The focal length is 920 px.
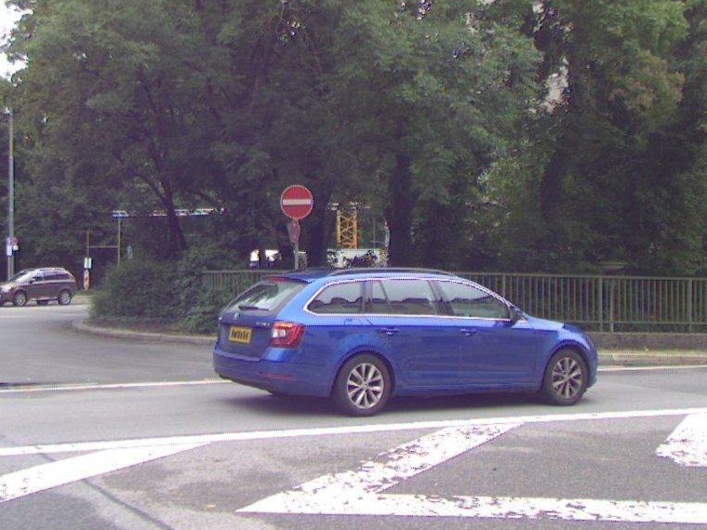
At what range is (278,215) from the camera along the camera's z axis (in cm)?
1983

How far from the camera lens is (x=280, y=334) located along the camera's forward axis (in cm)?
890

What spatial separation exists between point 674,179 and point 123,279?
46.6 feet

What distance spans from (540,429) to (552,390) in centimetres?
275

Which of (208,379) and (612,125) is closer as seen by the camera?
(208,379)

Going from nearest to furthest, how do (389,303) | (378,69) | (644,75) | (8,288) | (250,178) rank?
(389,303) → (378,69) → (644,75) → (250,178) → (8,288)

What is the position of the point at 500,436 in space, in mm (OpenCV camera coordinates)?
(1222, 1421, 8328)

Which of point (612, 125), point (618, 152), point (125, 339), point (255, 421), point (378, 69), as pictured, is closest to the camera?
point (255, 421)

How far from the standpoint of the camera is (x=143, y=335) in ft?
55.3

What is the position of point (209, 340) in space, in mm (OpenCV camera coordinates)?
(-1424, 725, 8999)

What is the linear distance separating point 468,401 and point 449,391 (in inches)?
25.4

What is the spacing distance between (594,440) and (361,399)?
2.56 meters

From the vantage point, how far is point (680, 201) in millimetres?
26558

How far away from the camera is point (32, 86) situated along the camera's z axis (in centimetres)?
2444

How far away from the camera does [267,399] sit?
9744 millimetres

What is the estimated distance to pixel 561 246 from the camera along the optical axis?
2555 centimetres

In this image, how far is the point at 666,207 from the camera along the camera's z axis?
26.1 metres

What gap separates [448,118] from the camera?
16559 mm

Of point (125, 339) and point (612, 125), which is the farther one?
point (612, 125)

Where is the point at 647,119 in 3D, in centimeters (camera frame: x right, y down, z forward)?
(855, -418, 2966)

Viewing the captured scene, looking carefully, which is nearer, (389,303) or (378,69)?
(389,303)

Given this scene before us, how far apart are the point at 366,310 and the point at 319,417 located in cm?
126

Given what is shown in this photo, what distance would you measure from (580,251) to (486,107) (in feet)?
32.4
